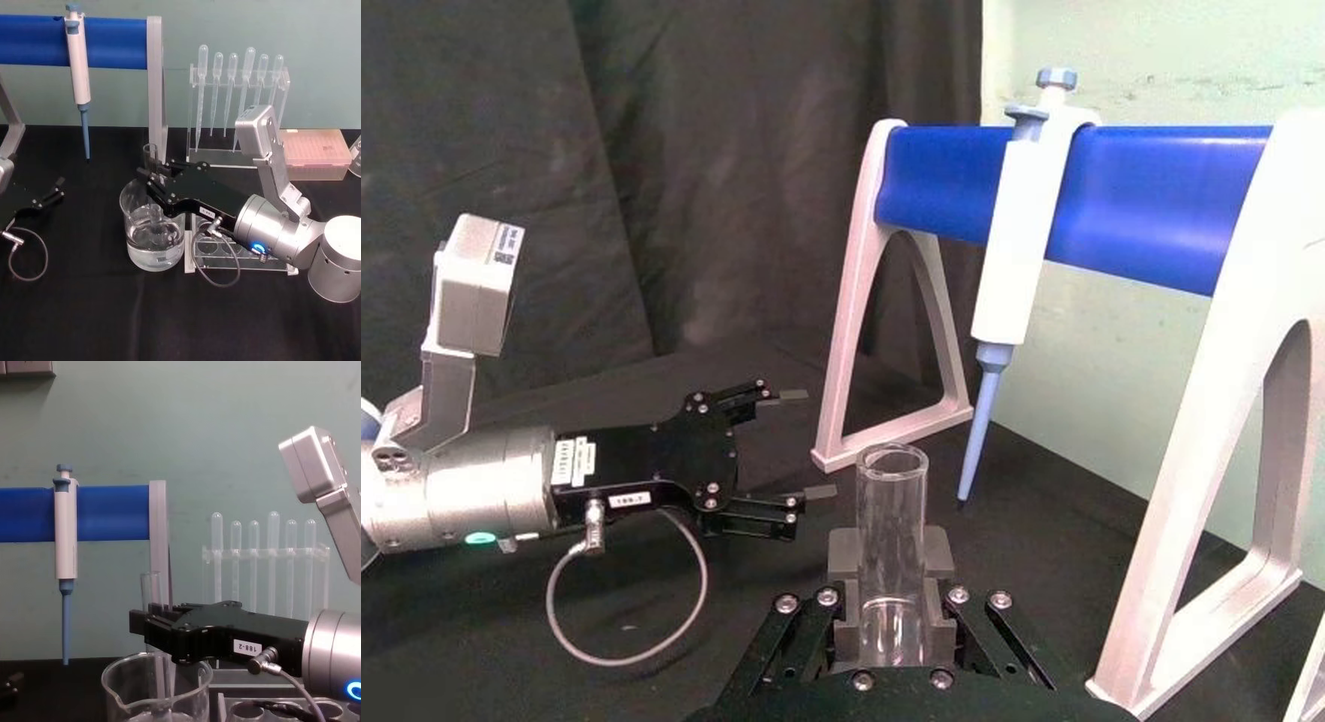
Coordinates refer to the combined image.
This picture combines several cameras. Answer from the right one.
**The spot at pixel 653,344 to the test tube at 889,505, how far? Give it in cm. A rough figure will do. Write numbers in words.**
Sixty-eight centimetres

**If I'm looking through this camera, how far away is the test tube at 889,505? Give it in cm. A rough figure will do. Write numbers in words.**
Fourteen centimetres

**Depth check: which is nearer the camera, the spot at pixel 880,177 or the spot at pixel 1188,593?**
The spot at pixel 1188,593

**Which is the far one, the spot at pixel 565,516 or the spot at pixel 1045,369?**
The spot at pixel 1045,369

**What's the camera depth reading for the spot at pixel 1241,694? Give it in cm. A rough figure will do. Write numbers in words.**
Thirty-one centimetres

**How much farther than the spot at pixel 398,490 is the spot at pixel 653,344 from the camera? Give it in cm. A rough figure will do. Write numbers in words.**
Forty-nine centimetres

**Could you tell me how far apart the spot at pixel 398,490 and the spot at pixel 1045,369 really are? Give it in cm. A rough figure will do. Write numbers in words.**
Seventy-nine centimetres

